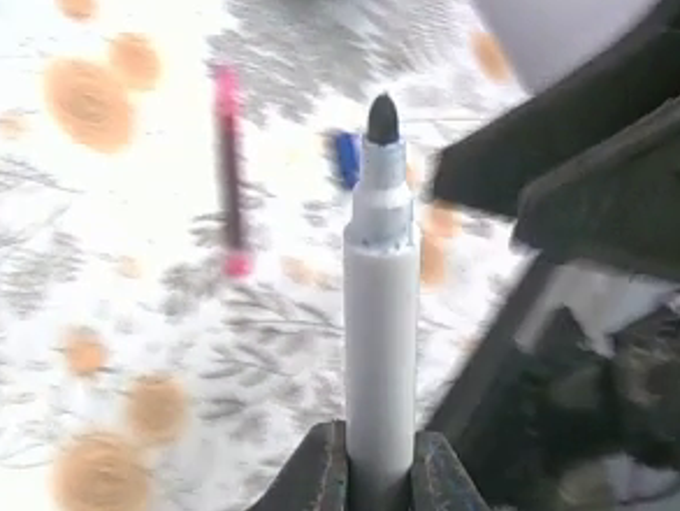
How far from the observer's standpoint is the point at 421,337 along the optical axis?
0.531m

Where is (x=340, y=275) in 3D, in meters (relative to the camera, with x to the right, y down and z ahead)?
(0.000, 0.012, 0.501)

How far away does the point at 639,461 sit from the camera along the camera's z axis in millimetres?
514

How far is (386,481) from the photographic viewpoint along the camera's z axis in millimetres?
120

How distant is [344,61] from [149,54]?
0.147 m

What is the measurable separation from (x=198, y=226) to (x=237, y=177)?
0.038m

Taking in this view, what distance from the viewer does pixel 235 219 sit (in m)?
0.457

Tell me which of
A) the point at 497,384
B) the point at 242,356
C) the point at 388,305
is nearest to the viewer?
the point at 388,305

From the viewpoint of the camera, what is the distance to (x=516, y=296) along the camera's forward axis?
2.012 ft

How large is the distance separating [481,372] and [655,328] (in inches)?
4.31

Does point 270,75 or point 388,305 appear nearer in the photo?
point 388,305

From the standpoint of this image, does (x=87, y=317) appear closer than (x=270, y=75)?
Yes

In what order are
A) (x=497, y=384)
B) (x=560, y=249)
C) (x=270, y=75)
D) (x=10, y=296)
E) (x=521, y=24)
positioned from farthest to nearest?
(x=521, y=24) > (x=497, y=384) > (x=270, y=75) > (x=10, y=296) > (x=560, y=249)

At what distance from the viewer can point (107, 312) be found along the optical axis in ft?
1.292

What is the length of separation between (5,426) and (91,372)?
44mm

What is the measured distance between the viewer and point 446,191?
23.0 cm

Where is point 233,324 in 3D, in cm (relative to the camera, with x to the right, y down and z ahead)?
(-5.1, 3.3, 43.8)

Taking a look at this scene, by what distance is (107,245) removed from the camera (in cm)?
40.6

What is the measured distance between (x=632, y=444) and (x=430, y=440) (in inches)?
16.40

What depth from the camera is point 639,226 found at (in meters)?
0.185

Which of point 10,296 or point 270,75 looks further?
point 270,75

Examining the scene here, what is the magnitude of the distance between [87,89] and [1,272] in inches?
4.12

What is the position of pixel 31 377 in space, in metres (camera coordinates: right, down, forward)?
(-0.120, 0.048, 0.359)
